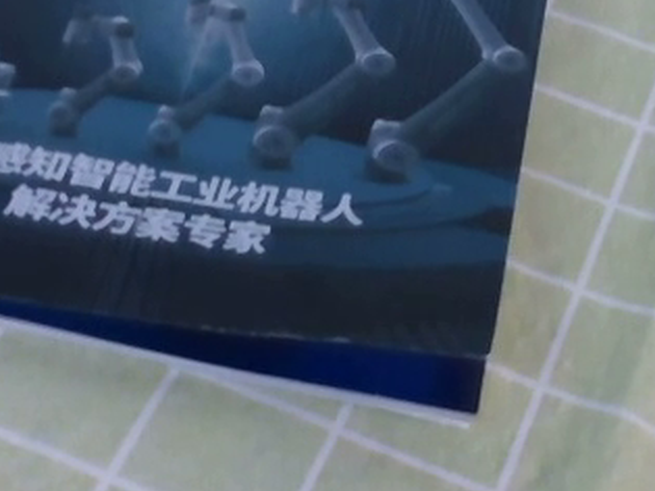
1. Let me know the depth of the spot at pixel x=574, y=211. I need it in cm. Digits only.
40.3
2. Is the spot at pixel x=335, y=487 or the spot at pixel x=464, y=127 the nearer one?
spot at pixel x=335, y=487
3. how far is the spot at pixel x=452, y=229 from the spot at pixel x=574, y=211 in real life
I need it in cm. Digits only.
4.6
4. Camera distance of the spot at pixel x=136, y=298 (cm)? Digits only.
35.8
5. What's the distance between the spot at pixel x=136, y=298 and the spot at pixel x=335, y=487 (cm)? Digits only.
7.9
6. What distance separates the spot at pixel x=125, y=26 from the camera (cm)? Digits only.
42.3
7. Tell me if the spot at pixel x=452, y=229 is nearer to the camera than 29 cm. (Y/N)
N
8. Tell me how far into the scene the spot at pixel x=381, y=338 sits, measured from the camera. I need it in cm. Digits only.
35.8
